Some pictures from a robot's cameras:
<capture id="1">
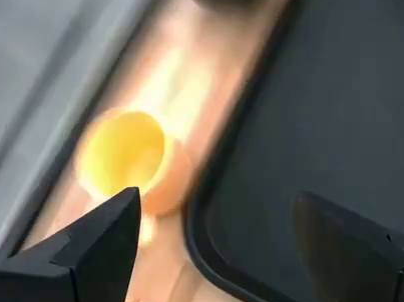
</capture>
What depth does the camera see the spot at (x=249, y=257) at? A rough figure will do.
about 29 cm

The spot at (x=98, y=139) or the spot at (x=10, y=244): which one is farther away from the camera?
the spot at (x=10, y=244)

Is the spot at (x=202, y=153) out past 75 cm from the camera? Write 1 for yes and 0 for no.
0

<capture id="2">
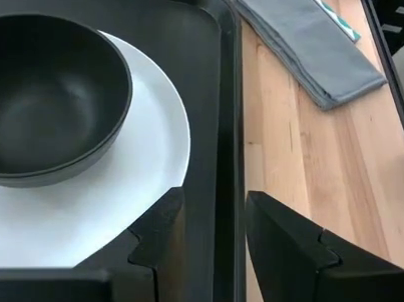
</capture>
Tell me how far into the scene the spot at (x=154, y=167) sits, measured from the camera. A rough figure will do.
about 29 cm

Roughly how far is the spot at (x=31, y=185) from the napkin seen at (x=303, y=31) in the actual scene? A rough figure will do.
about 39 cm

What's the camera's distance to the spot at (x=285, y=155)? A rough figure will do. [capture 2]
about 35 cm

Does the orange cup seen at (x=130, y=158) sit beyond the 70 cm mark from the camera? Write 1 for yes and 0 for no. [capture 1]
0

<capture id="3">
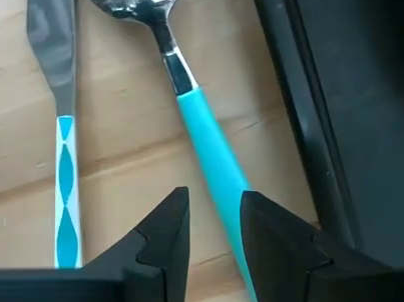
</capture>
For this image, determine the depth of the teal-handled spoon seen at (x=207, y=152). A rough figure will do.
about 13 cm

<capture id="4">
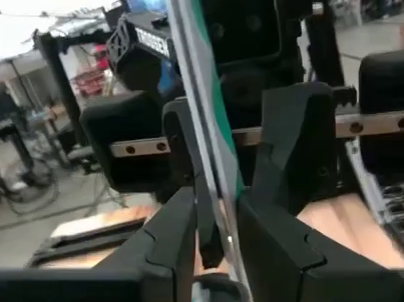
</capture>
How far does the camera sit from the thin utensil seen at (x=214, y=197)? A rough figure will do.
about 11 cm

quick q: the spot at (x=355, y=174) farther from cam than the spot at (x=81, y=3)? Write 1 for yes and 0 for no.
0

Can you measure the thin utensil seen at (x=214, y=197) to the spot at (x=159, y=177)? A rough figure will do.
about 9 cm

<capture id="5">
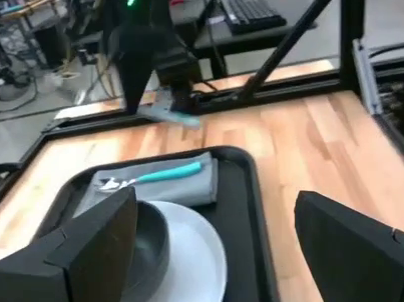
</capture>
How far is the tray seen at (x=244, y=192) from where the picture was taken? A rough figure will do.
about 50 cm

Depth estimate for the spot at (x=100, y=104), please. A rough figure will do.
about 89 cm

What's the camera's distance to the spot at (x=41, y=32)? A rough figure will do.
about 392 cm

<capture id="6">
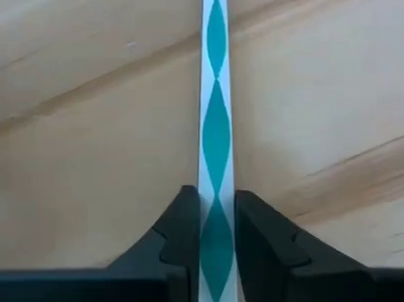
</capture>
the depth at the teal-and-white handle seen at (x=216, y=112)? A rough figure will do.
about 10 cm

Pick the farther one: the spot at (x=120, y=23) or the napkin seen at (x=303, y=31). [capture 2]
the napkin seen at (x=303, y=31)

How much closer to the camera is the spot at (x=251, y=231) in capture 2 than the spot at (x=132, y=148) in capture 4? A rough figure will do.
9 cm

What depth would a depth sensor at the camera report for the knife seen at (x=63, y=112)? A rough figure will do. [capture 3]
about 12 cm

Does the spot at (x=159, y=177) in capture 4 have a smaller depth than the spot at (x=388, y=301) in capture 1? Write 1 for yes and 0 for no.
0

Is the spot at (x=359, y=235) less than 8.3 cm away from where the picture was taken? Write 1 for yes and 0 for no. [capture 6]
0

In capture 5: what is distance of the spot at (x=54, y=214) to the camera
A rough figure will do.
about 54 cm

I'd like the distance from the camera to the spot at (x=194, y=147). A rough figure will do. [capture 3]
about 13 cm

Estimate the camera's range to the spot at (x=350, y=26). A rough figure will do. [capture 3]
about 13 cm

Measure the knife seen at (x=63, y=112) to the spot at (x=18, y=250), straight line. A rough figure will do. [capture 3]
about 6 cm

